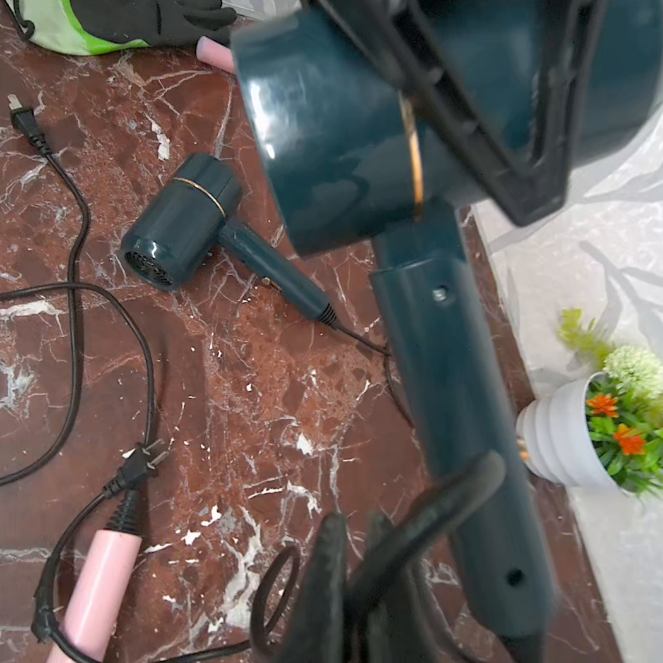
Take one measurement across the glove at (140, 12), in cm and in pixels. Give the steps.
Actual size ≈ 23.3 cm
Edge pixels: (14, 20), (226, 7)
Apparent size = √((226 - 14)² + (20 - 7)²) = 212 px
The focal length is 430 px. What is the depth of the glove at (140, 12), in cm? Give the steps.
Depth = focal length × actual size / apparent size = 430 × 23.3 / 212 = 47.3 cm
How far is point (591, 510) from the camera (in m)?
0.58
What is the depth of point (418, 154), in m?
0.11
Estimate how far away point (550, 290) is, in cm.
63.1
